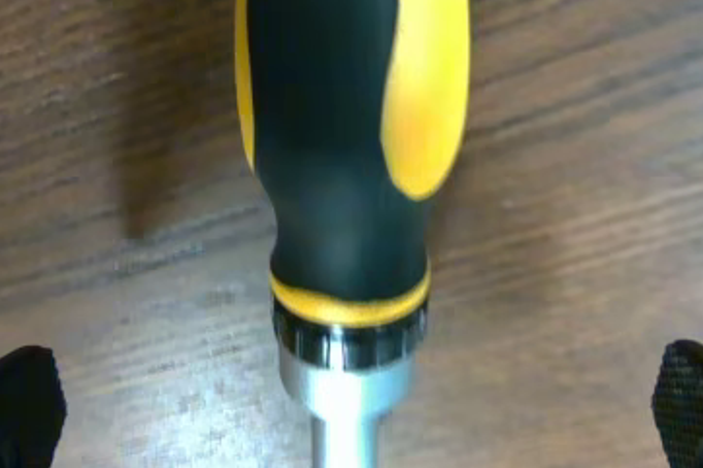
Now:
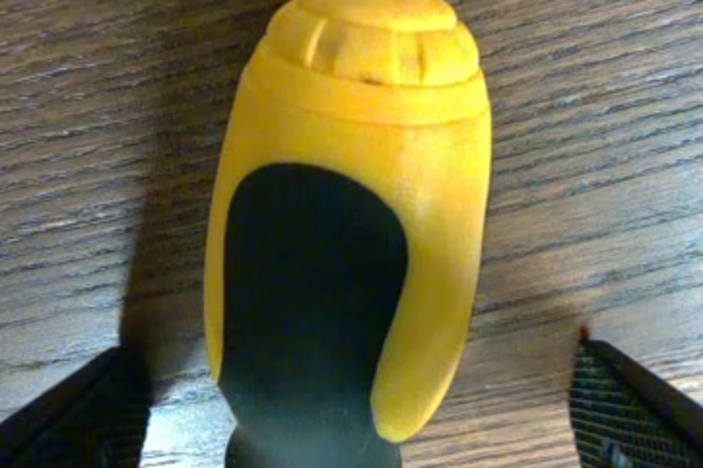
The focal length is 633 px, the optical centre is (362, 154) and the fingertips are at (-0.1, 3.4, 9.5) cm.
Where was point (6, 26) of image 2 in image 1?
out of view
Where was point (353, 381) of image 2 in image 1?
[365, 122]
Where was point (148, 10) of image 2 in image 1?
out of view
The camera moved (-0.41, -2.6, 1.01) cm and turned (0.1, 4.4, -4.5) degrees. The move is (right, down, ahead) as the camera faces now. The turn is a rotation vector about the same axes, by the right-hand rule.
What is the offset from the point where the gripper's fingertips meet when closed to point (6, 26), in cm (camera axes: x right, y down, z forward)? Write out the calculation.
Match in image 1: out of view, so can't triangulate
Depth ≈ 8.2 cm
Right of the camera = (x − centre x) × depth ÷ focal length = (6 − 362) × 8.2 ÷ 633 = -4.6 cm
Down from the camera = (y − centre y) × depth ÷ focal length = (26 − 154) × 8.2 ÷ 633 = -1.7 cm
Offset = (right, down, depth) − fingertips = (-4.6, -1.7, 8.2) − (-0.1, 3.4, 9.5) = (-4.5, -5.1, -1.3) cm
Between the fingers? no
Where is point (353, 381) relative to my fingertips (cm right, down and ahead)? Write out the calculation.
Match in image 1: (365, 122)
Lens distortion: small
Without the rotation = (365, 122) rotated by (-0.1, -4.4, 4.5) degrees = (319, 121)
Parallax in y = 121 − 381 = -260 px
Pixels from centre = 121 − 154 = -33 px
Depth = (focal length × move down − pixels from centre × move ahead) ÷ parallax = (633 × (-2.6) − (-33) × 1.01) ÷ (-260) = (-1645.8 − (-33.33)) ÷ (-260) = -1612.47 ÷ (-260) = 6.2 cm
Right of the camera = (x − centre x) × depth ÷ focal length = (353 − 362) × 6.2 ÷ 633 = -0.1 cm
Down from the camera = (y − centre y) × depth ÷ focal length = (381 − 154) × 6.2 ÷ 633 = 2.2 cm
Offset = (right, down, depth) − fingertips = (-0.1, 2.2, 6.2) − (-0.1, 3.4, 9.5) = (0.0, -1.2, -3.3) cm
Between the fingers? no
